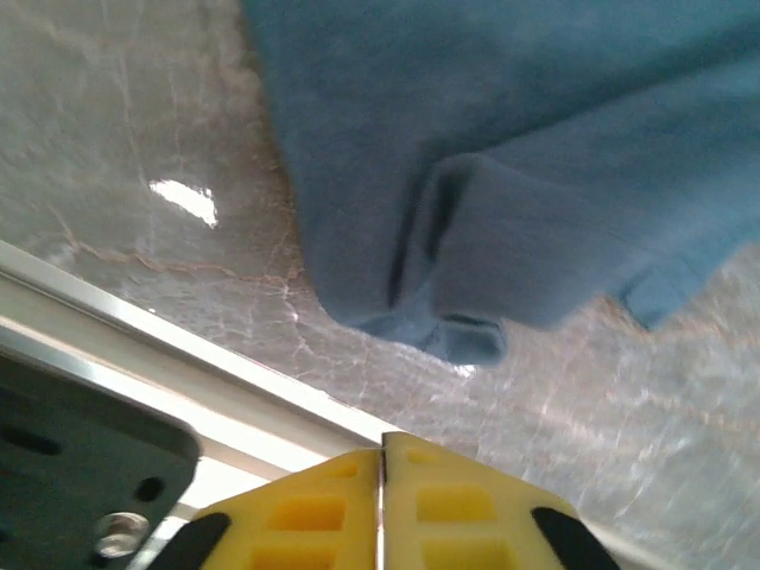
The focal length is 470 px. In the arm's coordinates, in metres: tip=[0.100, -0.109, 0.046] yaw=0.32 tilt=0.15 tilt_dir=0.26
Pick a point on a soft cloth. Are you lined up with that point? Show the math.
Soft cloth: at (500, 159)
Spot straight below the gripper: (357, 339)
Gap right in the image ~ 0.034 m
Gap up in the image ~ 0.051 m
Image right, in the arm's axes = (cos(yaw), sin(yaw)) = (cos(0.32), sin(0.32)) = (0.949, 0.315)
Image up, in the arm's axes = (-sin(yaw), cos(yaw)) = (-0.315, 0.949)
Move = gap right * image right + gap up * image up = 0.034 * (0.949, 0.315) + 0.051 * (-0.315, 0.949) = (0.016, 0.059) m
Goal = tip + move = (0.100, -0.109) + (0.016, 0.059) = (0.116, -0.050) m
Length of the move = sqrt(0.016**2 + 0.059**2) = 0.061 m
Lined up (within 0.02 m)? 0.061 >= 0.02, so no
